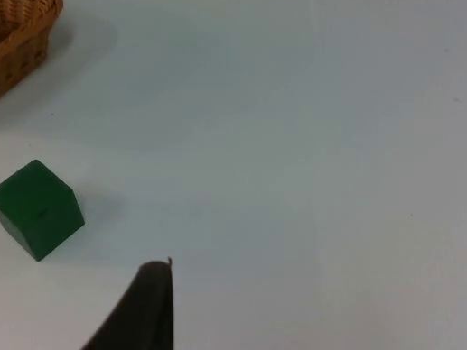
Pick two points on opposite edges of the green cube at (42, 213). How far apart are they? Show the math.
Real size ≈ 6.6 cm
Opposite edges: (11, 176), (64, 239)
Size in pixels = sqrt((64 - 11)^2 + (239 - 176)^2) = 82 px
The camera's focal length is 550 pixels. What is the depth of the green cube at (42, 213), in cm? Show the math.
Depth = focal length * real size / size in pixels = 550 * 6.6 / 82 = 44.3 cm
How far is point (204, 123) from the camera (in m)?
0.53
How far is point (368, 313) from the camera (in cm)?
40.3
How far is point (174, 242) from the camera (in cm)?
44.8
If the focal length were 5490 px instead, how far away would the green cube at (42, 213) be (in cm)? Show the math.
Depth = focal length * real size / size in pixels = 5490 * 6.6 / 82 = 441.9 cm
